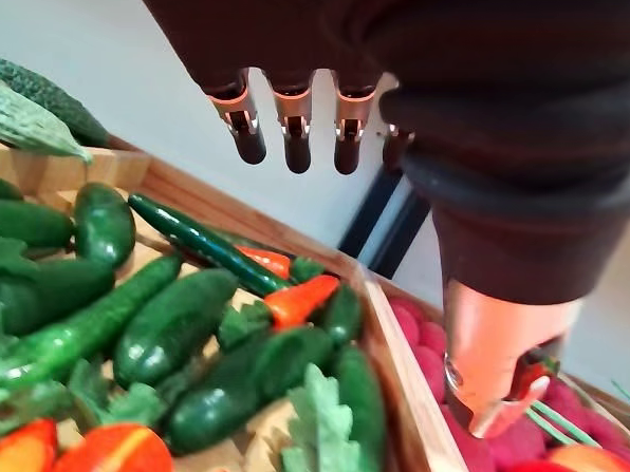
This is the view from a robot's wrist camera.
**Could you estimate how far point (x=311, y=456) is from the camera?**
5.2 in

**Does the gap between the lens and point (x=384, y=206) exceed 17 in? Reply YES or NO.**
YES

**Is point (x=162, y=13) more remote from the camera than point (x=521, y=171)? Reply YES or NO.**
YES

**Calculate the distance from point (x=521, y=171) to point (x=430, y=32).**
1.1 in

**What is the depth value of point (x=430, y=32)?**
2.0 in

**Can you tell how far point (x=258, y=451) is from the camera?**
5.9 in

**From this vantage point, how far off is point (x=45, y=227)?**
8.5 in

